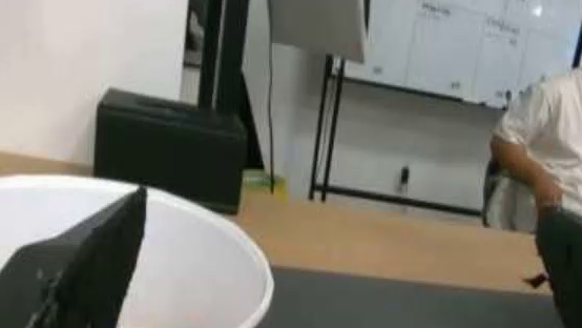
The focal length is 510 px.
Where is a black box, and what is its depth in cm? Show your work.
Position in the image: (175, 147)
Endpoints: (96, 131), (243, 167)
Apparent size = sqrt((243 - 96)^2 + (167 - 131)^2) = 151 px
Physical size ≈ 19.9 cm
Depth = focal length * physical size / apparent size = 510 * 19.9 / 151 = 67.2 cm
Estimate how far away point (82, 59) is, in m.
0.77
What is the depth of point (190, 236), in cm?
41.5
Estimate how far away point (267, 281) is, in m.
0.33
